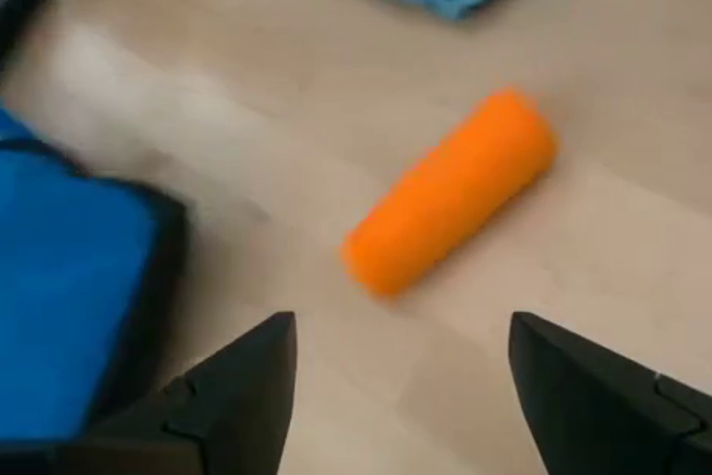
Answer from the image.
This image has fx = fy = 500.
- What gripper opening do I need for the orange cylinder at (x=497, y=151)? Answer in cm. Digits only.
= 3.9
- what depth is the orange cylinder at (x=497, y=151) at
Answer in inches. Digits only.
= 8.2
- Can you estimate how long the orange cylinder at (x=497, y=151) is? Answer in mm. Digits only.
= 101
